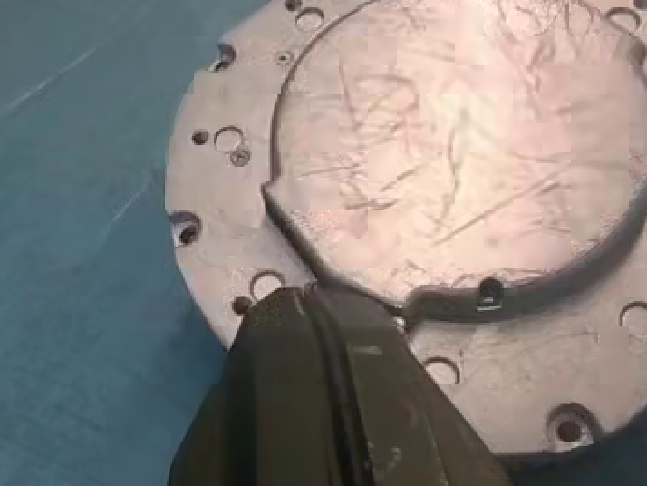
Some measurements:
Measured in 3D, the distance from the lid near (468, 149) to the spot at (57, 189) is 0.13 meters.
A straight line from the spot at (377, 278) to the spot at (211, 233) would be 0.03 meters long.
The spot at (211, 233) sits 0.12 meters from the camera.
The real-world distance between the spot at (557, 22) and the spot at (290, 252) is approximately 0.06 meters.
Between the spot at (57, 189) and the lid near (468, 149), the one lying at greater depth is the spot at (57, 189).
